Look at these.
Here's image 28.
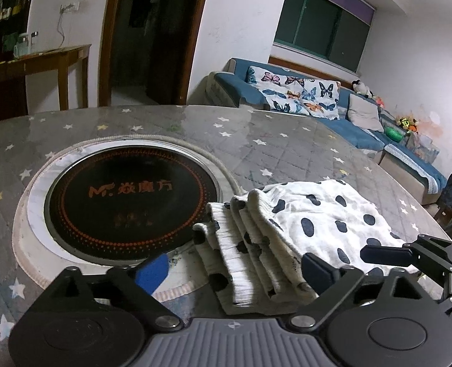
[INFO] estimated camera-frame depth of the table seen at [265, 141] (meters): 0.48
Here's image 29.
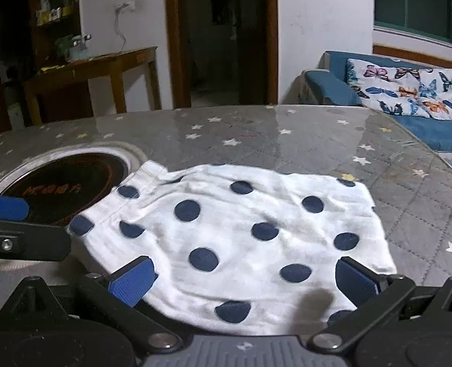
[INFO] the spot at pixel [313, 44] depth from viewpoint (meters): 1.91
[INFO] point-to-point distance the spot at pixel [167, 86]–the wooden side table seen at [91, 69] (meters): 0.87
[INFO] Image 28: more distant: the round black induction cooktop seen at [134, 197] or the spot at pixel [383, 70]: spot at pixel [383, 70]
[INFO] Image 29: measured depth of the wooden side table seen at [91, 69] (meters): 1.42
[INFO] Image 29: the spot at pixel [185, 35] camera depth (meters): 2.20
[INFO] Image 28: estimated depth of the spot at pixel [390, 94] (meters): 2.56
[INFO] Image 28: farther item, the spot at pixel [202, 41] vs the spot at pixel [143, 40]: spot at pixel [143, 40]
